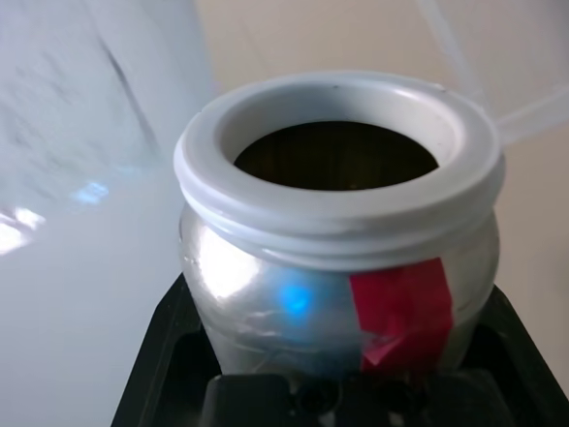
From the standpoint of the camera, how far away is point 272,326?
2.54 inches

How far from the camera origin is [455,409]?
57mm

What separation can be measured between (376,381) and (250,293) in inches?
0.99

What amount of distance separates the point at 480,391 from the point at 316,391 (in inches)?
1.04

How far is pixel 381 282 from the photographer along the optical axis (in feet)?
0.199

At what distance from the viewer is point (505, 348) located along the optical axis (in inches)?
2.91

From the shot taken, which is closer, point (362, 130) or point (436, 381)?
point (436, 381)

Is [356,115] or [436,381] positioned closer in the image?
[436,381]

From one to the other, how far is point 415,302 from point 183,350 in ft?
0.159

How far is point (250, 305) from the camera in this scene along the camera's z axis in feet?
0.213

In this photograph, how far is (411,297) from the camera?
0.061 metres

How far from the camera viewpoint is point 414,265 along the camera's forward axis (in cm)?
6.2

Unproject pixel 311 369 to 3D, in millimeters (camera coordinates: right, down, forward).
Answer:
(5, 27, 65)

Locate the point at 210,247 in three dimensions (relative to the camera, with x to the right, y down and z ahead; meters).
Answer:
(-0.013, 0.006, 0.067)

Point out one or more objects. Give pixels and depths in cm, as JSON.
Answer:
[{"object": "bottle", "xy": [337, 251], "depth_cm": 5.8}]

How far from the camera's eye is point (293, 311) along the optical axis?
0.063 metres
